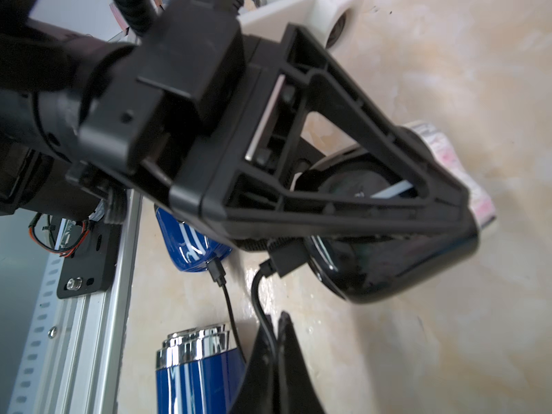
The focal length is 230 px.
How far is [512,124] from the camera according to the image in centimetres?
13.4

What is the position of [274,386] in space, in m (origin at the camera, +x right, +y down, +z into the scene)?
(0.000, 0.046, 0.066)

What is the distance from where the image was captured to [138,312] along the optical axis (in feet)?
0.651

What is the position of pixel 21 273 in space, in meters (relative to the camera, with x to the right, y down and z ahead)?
(-0.304, 0.074, 0.274)

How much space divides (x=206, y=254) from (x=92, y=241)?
15.6 cm

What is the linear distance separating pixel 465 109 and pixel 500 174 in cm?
4.4

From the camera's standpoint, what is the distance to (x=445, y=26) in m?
0.167

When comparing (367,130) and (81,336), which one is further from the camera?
(81,336)

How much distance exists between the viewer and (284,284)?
0.520 feet

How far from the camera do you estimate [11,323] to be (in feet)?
0.825

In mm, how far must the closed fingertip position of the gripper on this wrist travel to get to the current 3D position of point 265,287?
66

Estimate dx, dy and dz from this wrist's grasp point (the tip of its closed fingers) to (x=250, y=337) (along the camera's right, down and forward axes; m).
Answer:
(-0.016, 0.034, 0.060)

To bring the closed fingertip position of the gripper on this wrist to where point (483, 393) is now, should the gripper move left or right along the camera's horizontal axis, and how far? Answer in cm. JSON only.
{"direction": "right", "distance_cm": 9.5}

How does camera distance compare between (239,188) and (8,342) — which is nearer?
(239,188)

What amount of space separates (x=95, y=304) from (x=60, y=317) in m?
0.048

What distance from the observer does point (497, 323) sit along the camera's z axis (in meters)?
0.114

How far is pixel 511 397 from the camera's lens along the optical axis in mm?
106

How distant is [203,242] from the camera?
16.0cm

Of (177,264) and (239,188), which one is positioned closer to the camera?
(239,188)

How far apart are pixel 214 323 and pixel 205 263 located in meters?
0.041

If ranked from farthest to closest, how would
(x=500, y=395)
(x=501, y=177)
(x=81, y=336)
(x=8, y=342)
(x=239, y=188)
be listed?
(x=8, y=342) > (x=81, y=336) > (x=501, y=177) > (x=500, y=395) > (x=239, y=188)

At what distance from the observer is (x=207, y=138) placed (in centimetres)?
6.5

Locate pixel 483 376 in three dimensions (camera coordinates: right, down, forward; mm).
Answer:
(96, 73, 111)

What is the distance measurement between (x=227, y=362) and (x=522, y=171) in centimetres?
19.1

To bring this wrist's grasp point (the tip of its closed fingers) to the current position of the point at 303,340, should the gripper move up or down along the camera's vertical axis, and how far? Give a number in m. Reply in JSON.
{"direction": "down", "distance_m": 0.028}

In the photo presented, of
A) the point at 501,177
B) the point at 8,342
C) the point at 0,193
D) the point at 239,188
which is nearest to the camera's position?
the point at 239,188

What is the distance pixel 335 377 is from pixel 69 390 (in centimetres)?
22.9
